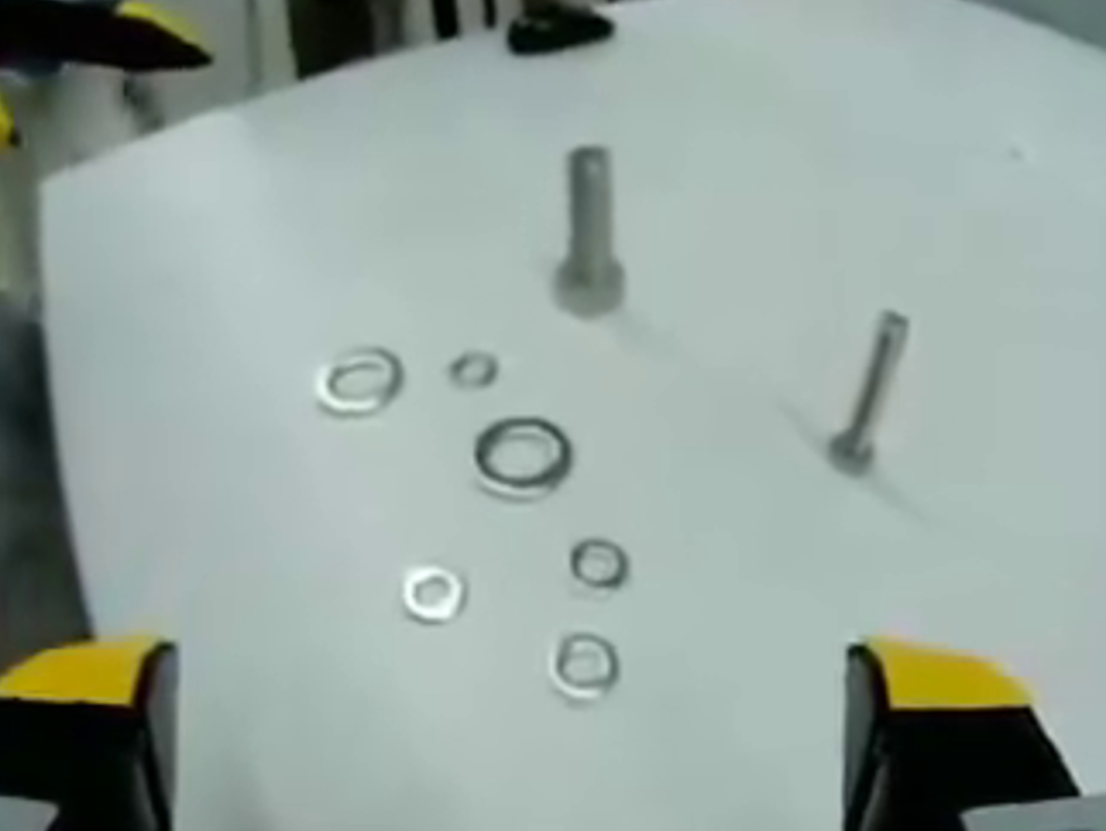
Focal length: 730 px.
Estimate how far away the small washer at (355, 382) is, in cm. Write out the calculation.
Real size ≈ 3.4 cm
Edges: (317, 382), (403, 382)
Size in the image = 403 − 317 = 86 px
Depth = focal length × real size / size in the image = 730 × 3.4 / 86 = 28.9 cm
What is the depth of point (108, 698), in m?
0.11
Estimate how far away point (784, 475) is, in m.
0.22
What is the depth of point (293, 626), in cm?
19.7
